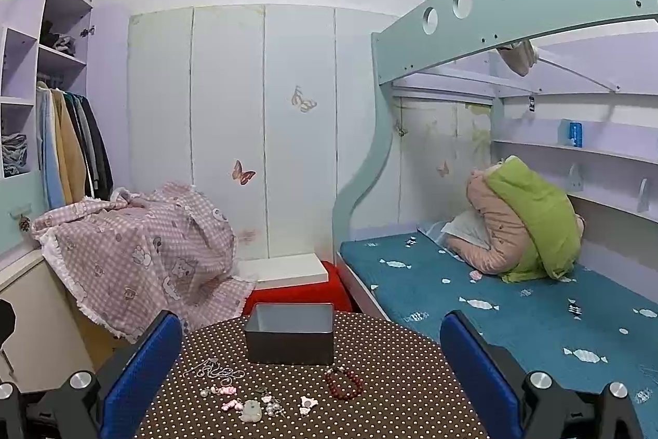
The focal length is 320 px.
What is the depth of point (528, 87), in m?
1.435
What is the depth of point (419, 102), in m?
1.768
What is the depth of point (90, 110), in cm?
126.4
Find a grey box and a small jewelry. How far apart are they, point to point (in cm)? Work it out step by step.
Grey box: at (290, 342), depth ≈ 48.4 cm
Small jewelry: at (251, 412), depth ≈ 38.4 cm
Difference across the image ≈ 8.8 cm
Depth difference = 48.4 - 38.4 = 10.0 cm
Total distance = √(difference across the image² + depth difference²) = √(8.8² + 10.0²) = 13.3 cm
